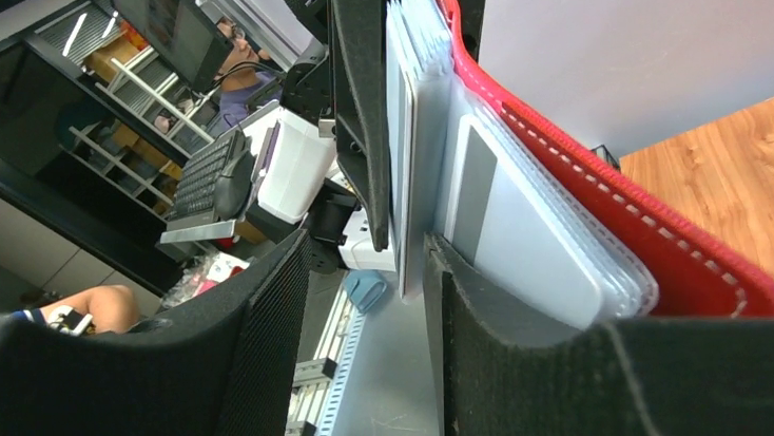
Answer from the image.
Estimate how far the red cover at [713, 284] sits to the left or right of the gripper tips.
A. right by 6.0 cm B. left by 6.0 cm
A.
